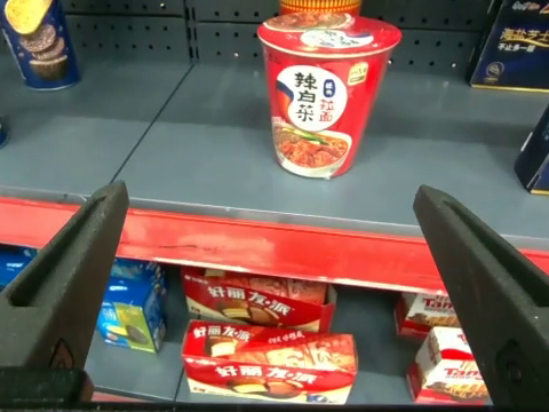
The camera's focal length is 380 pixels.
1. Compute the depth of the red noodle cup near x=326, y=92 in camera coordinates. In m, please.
0.280m, roughly.
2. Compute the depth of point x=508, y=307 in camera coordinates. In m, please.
0.084m, roughly.
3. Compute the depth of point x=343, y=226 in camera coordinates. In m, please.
0.296m, roughly.
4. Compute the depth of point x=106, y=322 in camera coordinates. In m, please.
0.576m, roughly.
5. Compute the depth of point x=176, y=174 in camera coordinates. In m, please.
0.323m, roughly.
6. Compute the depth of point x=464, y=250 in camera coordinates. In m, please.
0.099m, roughly.
